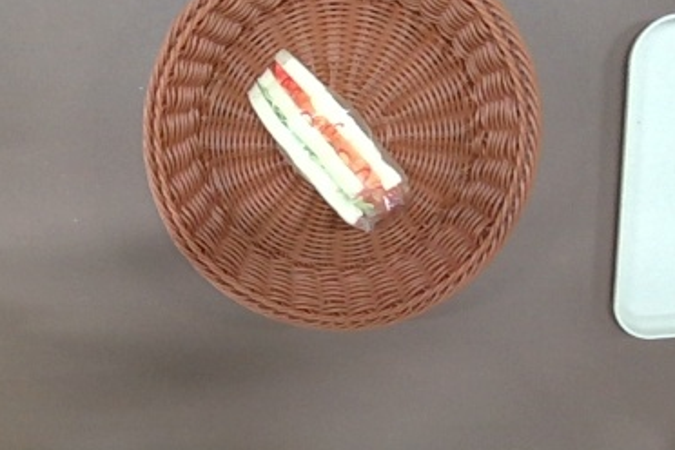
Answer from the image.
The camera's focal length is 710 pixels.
[request] If a list named the round reddish-brown wicker basket at pixel [234, 227] as the bulky one and the sandwich as the compact one, would the list contain an error?
[reply] no
[request] Want the round reddish-brown wicker basket at pixel [234, 227] farther from the image centre? Push it from which side, left or right?
[reply] right
[request] Which half of the photo would a careless crop have to discard to lose the part of the round reddish-brown wicker basket at pixel [234, 227], right or left?
[reply] left
